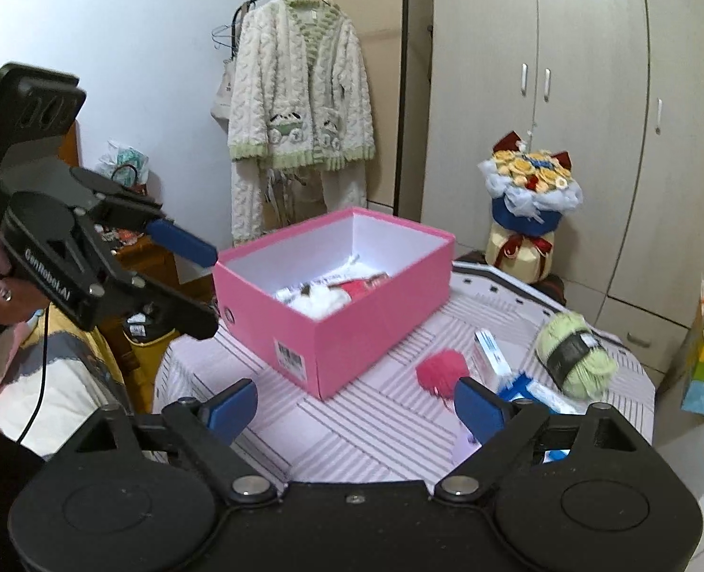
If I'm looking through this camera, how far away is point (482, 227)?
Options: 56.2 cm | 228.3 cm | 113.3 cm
113.3 cm
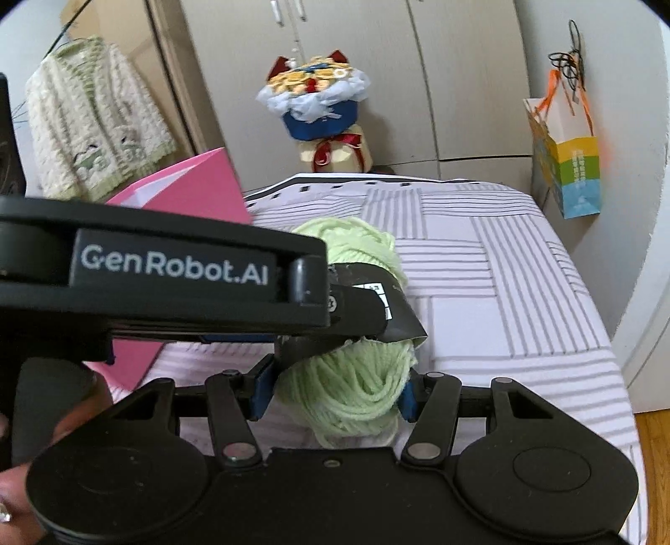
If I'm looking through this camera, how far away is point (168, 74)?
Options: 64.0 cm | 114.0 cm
64.0 cm
